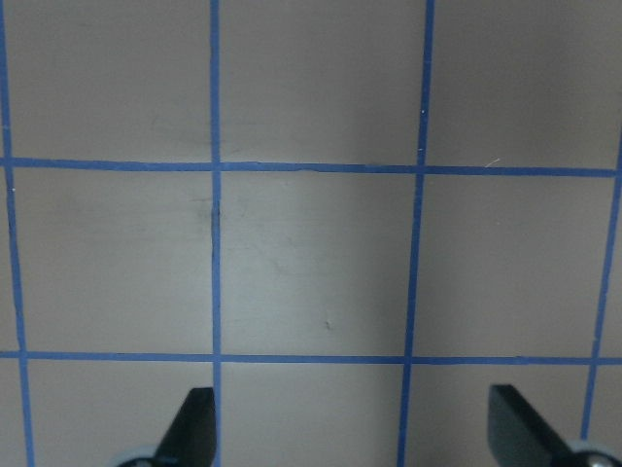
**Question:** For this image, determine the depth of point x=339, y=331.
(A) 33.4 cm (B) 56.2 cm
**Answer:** B

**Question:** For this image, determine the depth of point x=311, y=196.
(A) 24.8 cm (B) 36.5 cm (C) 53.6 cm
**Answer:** C

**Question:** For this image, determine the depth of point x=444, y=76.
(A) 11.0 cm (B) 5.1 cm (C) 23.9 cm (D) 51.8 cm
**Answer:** D

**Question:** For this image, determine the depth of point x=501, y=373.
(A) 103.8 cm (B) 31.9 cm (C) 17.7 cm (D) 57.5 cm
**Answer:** D

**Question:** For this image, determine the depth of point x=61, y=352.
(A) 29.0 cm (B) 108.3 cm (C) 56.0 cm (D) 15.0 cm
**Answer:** C

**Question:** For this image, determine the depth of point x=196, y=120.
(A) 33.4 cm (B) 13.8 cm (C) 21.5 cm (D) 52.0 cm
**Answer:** D

